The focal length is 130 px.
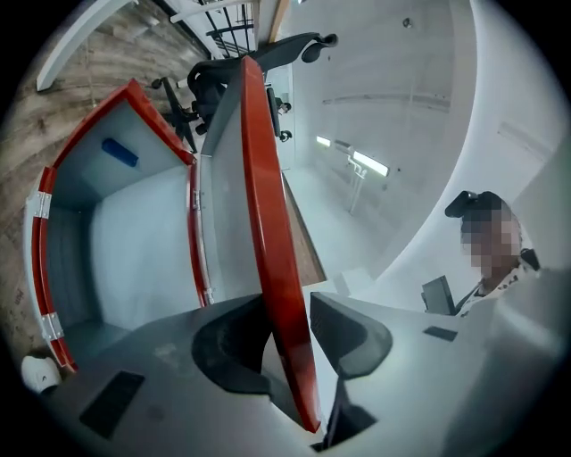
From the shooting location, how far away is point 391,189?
8.538 ft

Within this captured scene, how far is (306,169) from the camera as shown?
5.941 metres

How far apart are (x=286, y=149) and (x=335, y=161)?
92.26 inches

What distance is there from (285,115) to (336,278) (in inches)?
239.18

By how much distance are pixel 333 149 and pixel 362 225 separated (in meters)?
3.004

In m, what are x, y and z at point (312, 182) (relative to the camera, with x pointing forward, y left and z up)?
(4.990, -0.934, 1.777)

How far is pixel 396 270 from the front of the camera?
2101 mm

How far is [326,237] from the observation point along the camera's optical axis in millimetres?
3109

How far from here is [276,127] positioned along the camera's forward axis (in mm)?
562

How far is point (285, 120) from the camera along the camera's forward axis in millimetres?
4738

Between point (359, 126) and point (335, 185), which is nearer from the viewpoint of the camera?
point (359, 126)

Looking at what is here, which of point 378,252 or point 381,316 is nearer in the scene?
point 381,316

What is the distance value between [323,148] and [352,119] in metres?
1.836

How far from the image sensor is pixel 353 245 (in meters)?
2.910

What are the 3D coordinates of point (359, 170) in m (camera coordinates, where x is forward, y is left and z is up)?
(2.852, -1.698, 1.376)

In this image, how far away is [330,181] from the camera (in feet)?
16.390

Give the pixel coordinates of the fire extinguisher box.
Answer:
(135, 242)

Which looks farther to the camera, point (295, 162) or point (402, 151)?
point (295, 162)
